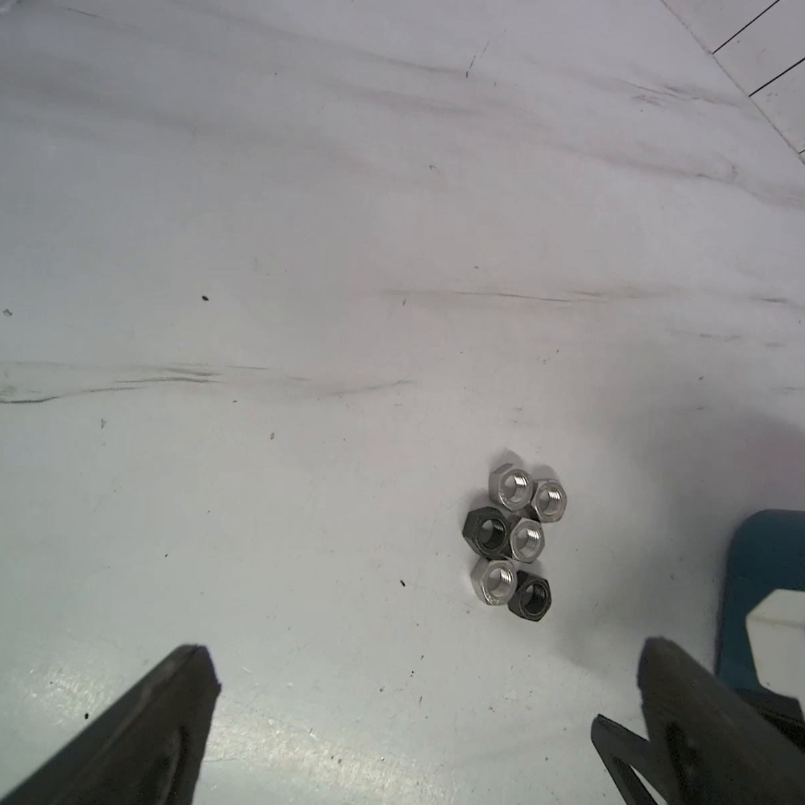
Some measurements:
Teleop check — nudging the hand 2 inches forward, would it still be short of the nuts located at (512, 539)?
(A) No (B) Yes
B
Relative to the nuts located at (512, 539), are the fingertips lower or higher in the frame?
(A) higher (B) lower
B
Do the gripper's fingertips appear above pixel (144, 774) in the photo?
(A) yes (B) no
A
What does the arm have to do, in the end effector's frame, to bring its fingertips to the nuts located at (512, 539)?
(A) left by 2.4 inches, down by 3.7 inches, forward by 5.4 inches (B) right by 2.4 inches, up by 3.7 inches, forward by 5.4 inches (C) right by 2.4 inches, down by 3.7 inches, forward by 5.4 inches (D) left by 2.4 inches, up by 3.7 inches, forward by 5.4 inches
C
